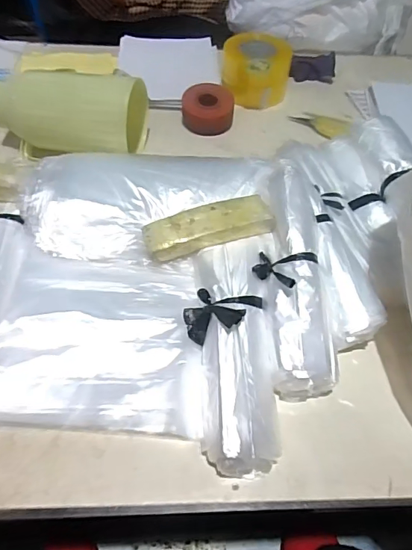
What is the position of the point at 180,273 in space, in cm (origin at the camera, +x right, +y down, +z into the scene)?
(-3.3, -0.2, 61.1)

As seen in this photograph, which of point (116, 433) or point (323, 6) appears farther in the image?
point (323, 6)

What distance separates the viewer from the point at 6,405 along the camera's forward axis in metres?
0.52

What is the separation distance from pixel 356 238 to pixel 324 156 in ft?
0.63

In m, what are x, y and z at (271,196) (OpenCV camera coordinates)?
(0.093, -0.111, 0.641)

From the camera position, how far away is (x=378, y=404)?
556mm

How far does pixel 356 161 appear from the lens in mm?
736

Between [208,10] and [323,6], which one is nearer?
[323,6]

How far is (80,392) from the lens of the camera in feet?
1.73

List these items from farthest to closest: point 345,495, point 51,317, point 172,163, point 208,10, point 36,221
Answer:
point 208,10 → point 172,163 → point 36,221 → point 51,317 → point 345,495

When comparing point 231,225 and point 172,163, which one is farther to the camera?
point 172,163

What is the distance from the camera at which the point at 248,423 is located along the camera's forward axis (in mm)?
465

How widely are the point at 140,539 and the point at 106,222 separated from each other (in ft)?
2.00

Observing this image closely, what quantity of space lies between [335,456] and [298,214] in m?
0.30

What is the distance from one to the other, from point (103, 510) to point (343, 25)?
3.747 ft

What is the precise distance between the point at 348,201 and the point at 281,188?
0.14m

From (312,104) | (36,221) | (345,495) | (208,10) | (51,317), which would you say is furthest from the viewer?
(208,10)

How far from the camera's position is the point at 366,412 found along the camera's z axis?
55.3 cm

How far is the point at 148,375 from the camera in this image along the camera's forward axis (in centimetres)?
53.3

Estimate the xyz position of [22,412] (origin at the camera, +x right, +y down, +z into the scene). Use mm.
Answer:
(-202, 151, 514)

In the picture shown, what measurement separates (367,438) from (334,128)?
616 millimetres

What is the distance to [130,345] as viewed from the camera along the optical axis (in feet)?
1.81

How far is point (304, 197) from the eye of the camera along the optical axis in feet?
2.12
